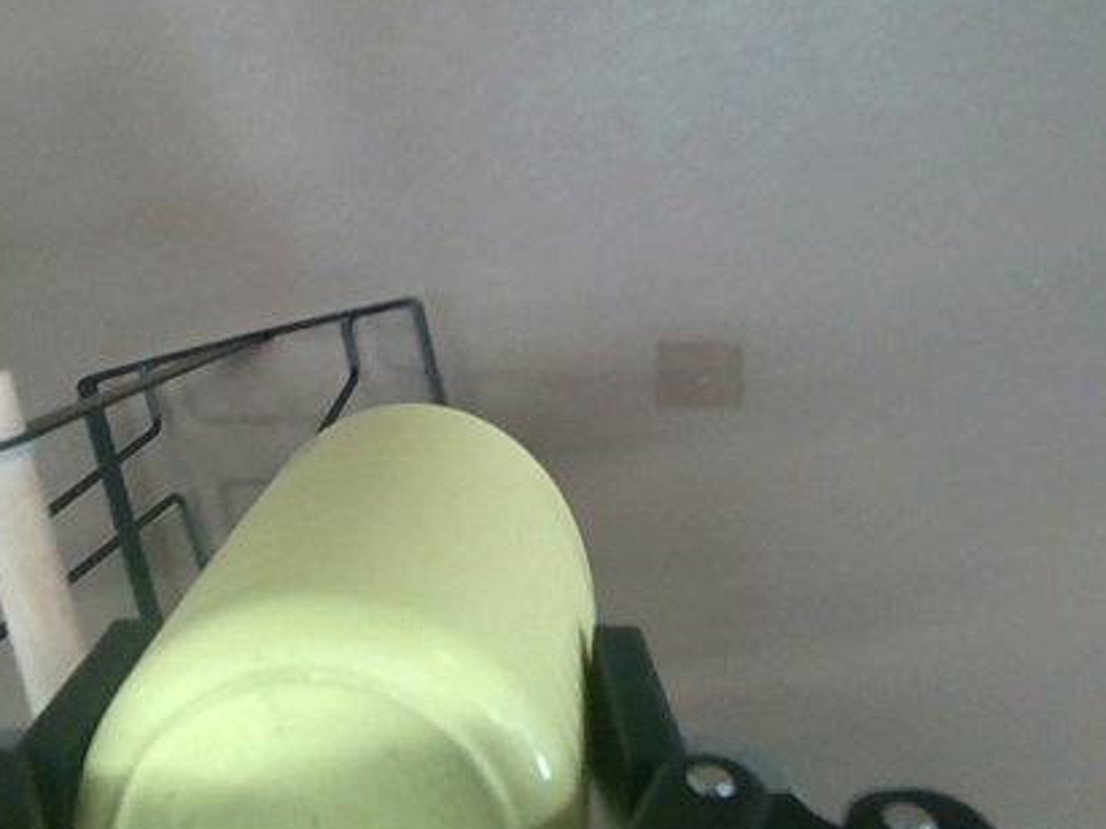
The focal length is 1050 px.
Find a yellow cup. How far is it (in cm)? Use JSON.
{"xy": [340, 746], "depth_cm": 11.8}
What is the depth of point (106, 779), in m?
0.118
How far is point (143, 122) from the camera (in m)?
0.381
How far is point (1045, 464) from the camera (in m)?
0.349
